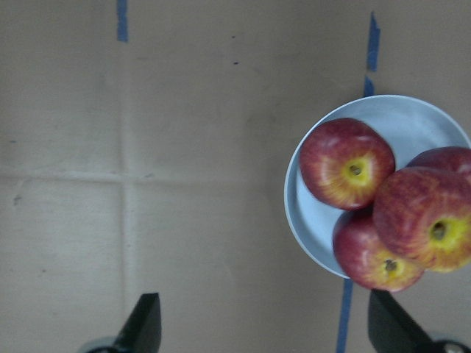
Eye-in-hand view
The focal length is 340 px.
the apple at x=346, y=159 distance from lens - 26.4 centimetres
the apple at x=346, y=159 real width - 6.9 centimetres
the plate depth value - 32.3 centimetres
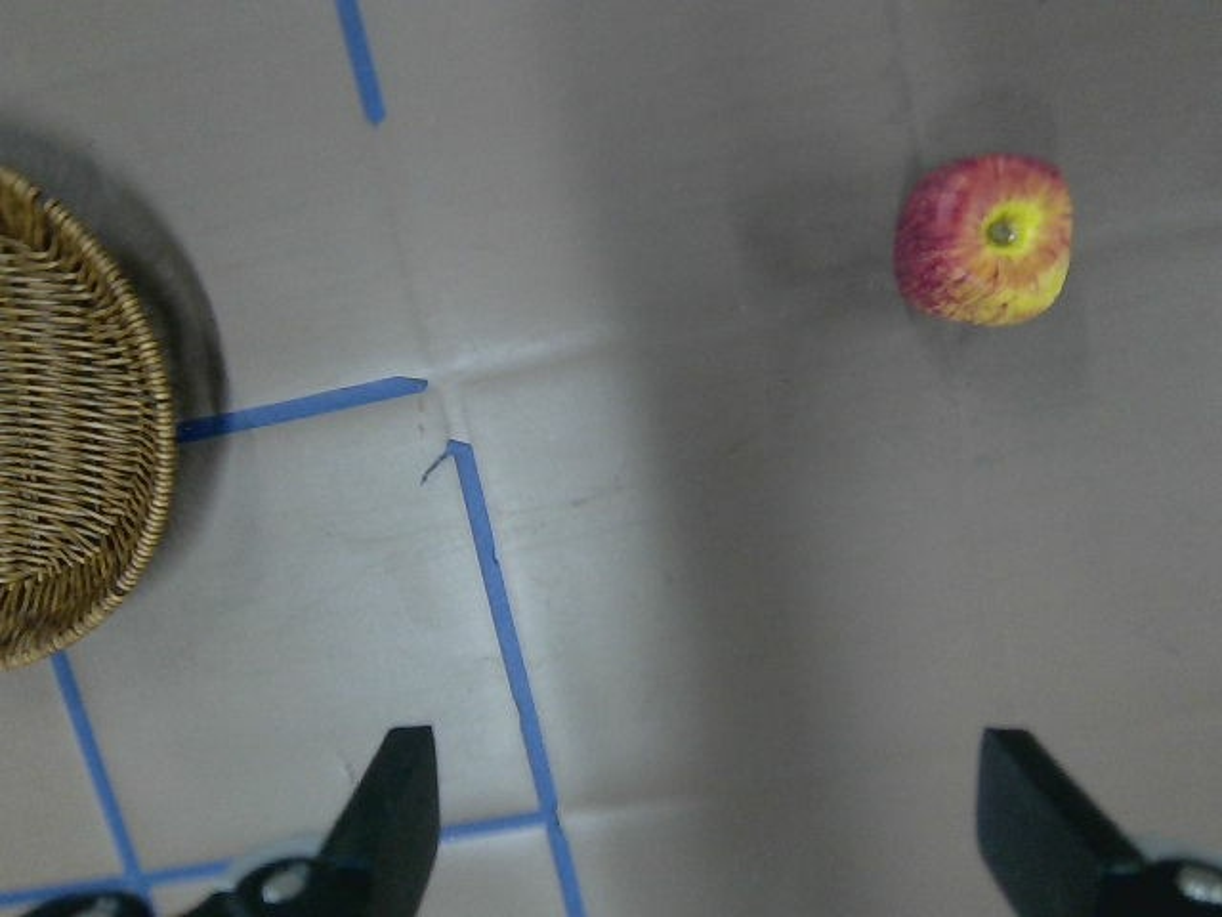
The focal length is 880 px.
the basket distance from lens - 43.5 centimetres
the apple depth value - 34.8 centimetres
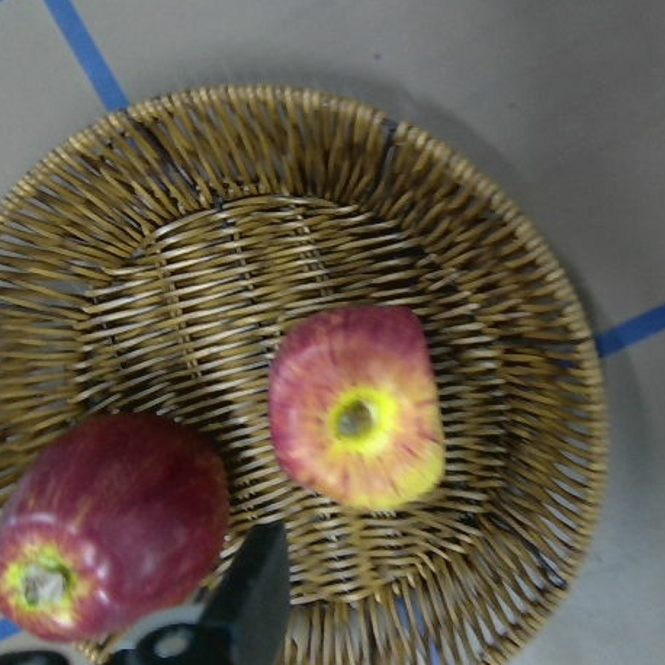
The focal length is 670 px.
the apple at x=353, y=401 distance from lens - 21.8 centimetres
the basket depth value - 27.0 centimetres
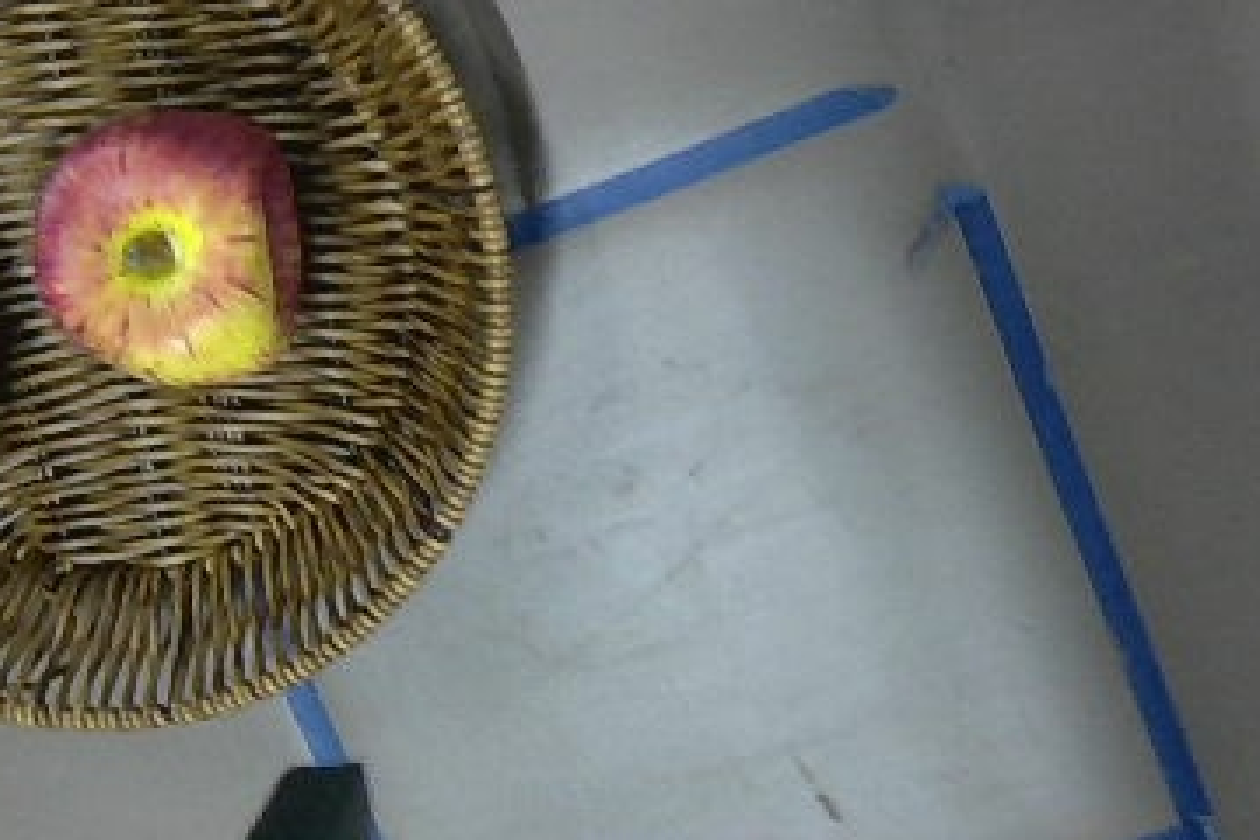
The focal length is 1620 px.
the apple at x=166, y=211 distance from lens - 39.7 centimetres
